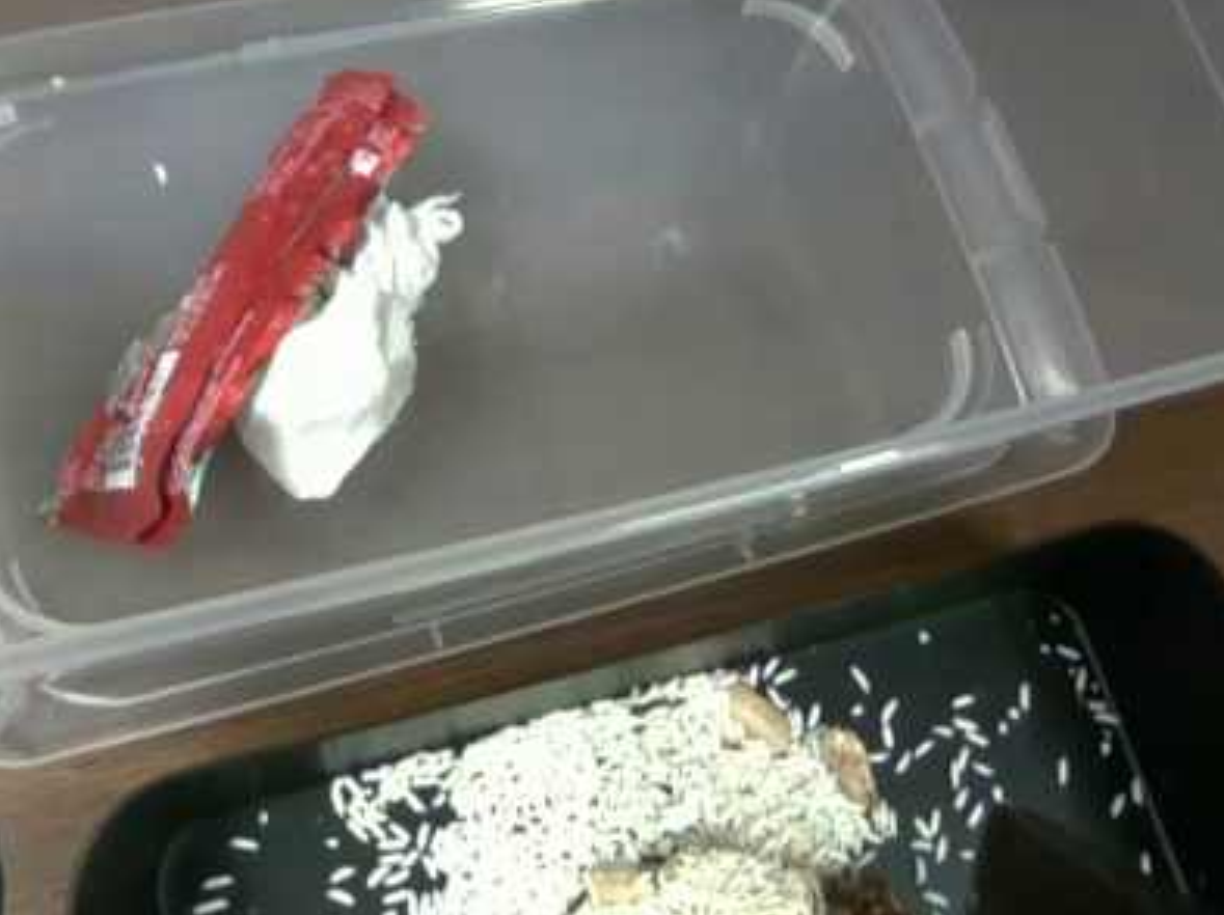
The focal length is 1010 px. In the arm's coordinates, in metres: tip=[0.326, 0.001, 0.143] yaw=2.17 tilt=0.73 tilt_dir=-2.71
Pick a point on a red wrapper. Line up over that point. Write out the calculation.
Red wrapper: at (123, 499)
Going straight down, the gripper lands at: (389, 809)
Error right in the image ≈ -0.060 m
Error up in the image ≈ 0.063 m
Image right, in the arm's axes = (cos(yaw), sin(yaw)) = (cos(2.17), sin(2.17)) = (-0.564, 0.826)
Image up, in the arm's axes = (-sin(yaw), cos(yaw)) = (-0.826, -0.564)
Move = error right × image right + error up × image up = -0.060 × (-0.564, 0.826) + 0.063 × (-0.826, -0.564) = (-0.018, -0.085) m
New position = tip + move = (0.326, 0.001) + (-0.018, -0.085) = (0.308, -0.084) m
Distance to move = √((-0.018)² + (-0.085)²) = 0.087 m
Lined up before moving (within 0.02 m)? 0.087 ≥ 0.02, so no
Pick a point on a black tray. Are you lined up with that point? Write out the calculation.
Black tray: at (1104, 608)
Going straight down, the gripper lands at: (389, 809)
Error right in the image ≈ 0.184 m
Error up in the image ≈ 0.049 m
Image right, in the arm's axes = (cos(yaw), sin(yaw)) = (cos(2.17), sin(2.17)) = (-0.564, 0.826)
Image up, in the arm's axes = (-sin(yaw), cos(yaw)) = (-0.826, -0.564)
Move = error right × image right + error up × image up = 0.184 × (-0.564, 0.826) + 0.049 × (-0.826, -0.564) = (-0.144, 0.124) m
New position = tip + move = (0.326, 0.001) + (-0.144, 0.124) = (0.182, 0.125) m
Distance to move = √((-0.144)² + 0.124²) = 0.190 m
Lined up (within 0.02 m)? 0.190 ≥ 0.02, so no
